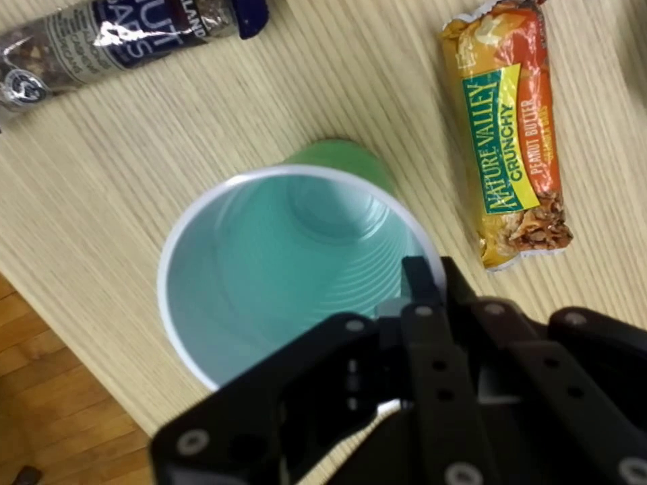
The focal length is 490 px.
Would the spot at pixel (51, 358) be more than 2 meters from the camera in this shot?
nope
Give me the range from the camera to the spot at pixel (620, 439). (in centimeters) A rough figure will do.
roughly 7 centimeters
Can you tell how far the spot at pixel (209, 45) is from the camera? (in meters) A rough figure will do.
roughly 0.24 meters
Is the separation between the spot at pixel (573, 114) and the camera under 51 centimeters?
yep
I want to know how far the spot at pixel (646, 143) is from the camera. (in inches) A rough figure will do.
roughly 9 inches
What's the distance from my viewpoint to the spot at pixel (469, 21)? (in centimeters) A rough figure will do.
roughly 21 centimeters
